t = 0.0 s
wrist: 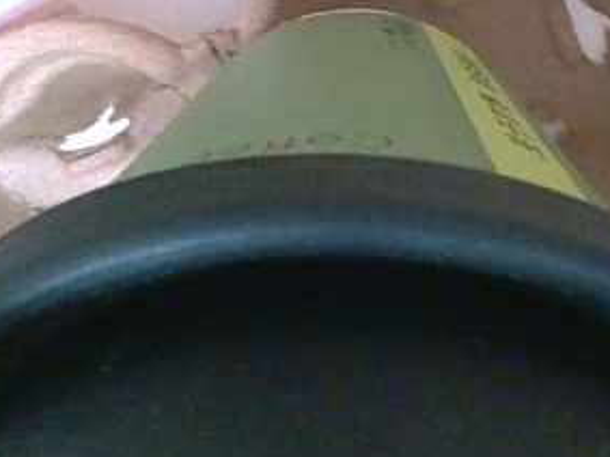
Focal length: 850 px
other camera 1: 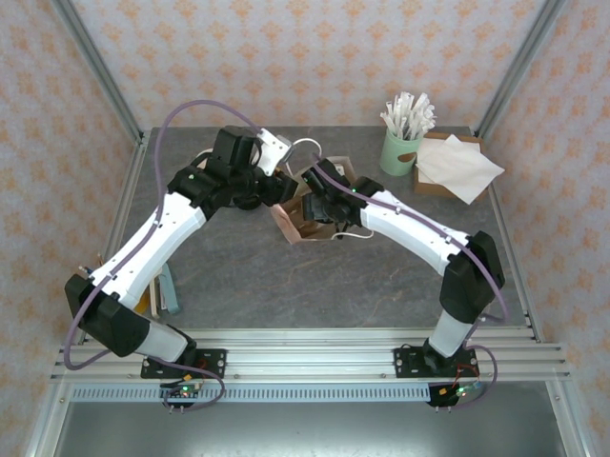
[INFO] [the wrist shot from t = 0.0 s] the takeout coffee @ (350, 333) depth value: 5.4cm
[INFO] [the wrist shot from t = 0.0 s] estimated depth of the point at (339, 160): 5.8cm
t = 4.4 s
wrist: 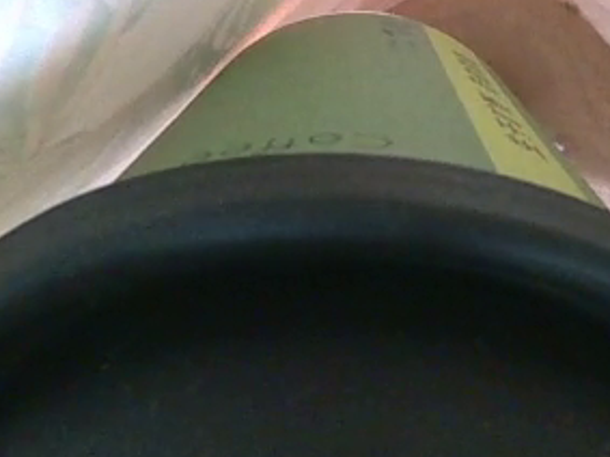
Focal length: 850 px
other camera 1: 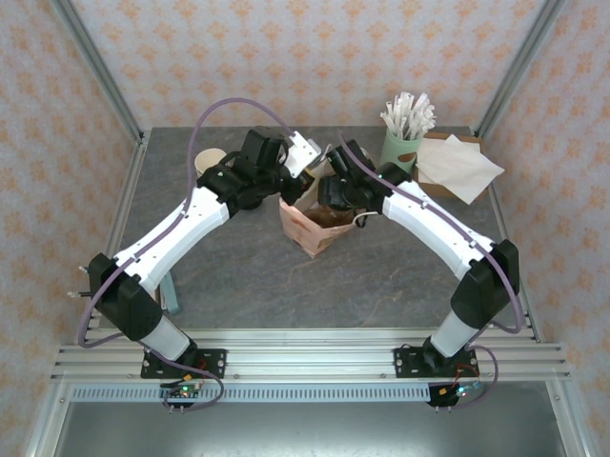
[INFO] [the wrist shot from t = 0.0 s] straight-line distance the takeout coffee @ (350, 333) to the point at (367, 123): 3.2cm
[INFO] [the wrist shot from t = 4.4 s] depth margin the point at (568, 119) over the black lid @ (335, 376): 10.5cm
